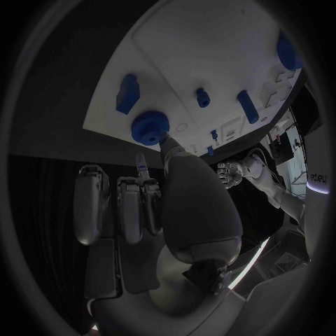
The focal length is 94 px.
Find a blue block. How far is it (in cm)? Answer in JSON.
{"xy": [127, 93], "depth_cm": 6.5}
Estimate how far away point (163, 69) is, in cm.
6.6
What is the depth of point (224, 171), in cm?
37.5
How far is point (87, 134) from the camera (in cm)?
12.1
